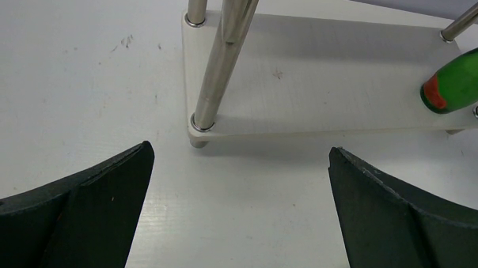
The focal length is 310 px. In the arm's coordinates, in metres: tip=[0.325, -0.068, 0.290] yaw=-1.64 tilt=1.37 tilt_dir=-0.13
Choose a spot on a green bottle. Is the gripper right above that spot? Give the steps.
Green bottle: pixel (473, 74)
Spot straight below the gripper: (190, 226)
Gap right in the picture ≈ 0.337 m
Gap up in the picture ≈ 0.186 m
Picture right, in the arm's axes = (cos(yaw), sin(yaw)) = (cos(-1.64), sin(-1.64)) = (-0.069, -0.998)
Picture up, in the arm's axes = (-sin(yaw), cos(yaw)) = (0.998, -0.069)
Move = gap right · picture right + gap up · picture up = 0.337 · (-0.069, -0.998) + 0.186 · (0.998, -0.069) = (0.162, -0.349) m
Goal = tip + move = (0.325, -0.068) + (0.162, -0.349) = (0.487, -0.417) m
Length of the move = √(0.162² + (-0.349)²) = 0.385 m
Lined up (within 0.02 m)? 0.385 ≥ 0.02, so no
